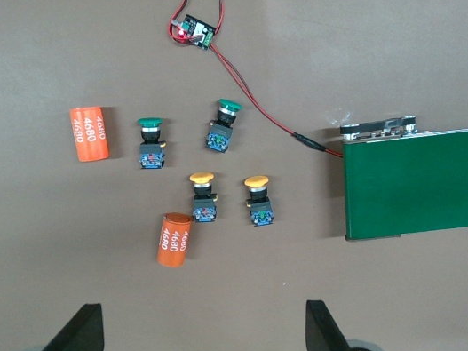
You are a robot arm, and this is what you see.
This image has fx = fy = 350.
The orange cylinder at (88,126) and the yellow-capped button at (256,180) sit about 27.1 centimetres from each other.
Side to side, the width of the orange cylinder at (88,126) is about 4.6 centimetres.
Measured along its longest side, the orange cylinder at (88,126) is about 8.0 centimetres.
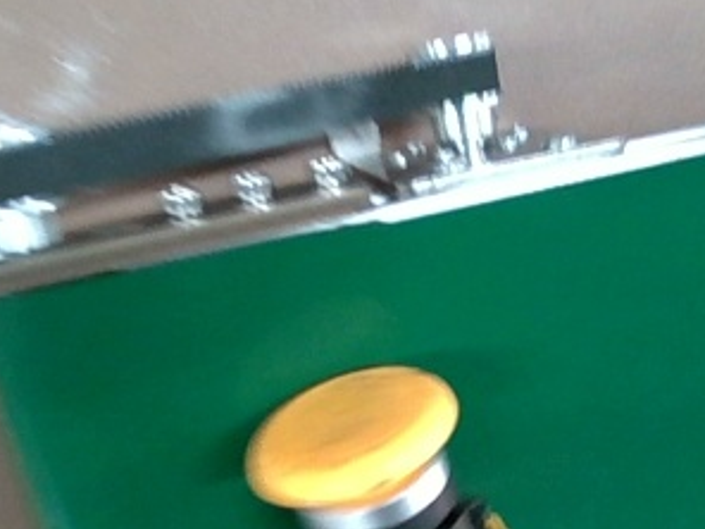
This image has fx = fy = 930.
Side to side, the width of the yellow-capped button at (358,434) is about 2.7 centimetres.
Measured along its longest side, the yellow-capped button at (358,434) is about 4.5 centimetres.
